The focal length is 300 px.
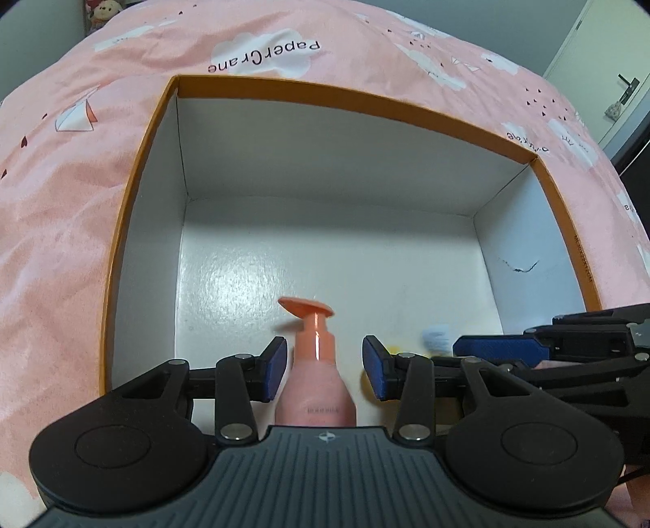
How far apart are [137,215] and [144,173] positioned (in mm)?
20

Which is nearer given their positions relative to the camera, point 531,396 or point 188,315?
point 531,396

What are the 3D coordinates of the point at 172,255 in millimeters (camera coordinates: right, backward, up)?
(-103, -184, 10)

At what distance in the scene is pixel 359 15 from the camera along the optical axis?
2.095ft

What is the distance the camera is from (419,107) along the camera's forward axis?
171mm

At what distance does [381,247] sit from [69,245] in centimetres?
23.6

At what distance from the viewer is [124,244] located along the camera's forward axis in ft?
0.306

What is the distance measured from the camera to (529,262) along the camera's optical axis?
0.762 ft

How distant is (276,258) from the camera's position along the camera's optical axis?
0.227 metres

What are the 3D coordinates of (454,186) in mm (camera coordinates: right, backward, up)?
(118, -254, 77)

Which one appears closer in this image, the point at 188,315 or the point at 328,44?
the point at 188,315

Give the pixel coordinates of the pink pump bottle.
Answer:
(316,390)

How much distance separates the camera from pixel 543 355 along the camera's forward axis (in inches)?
4.67

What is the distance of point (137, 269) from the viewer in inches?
4.35

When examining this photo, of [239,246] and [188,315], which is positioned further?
[239,246]

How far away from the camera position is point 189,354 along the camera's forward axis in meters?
0.179

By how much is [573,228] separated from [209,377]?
0.269 m

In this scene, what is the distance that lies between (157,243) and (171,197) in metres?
0.041
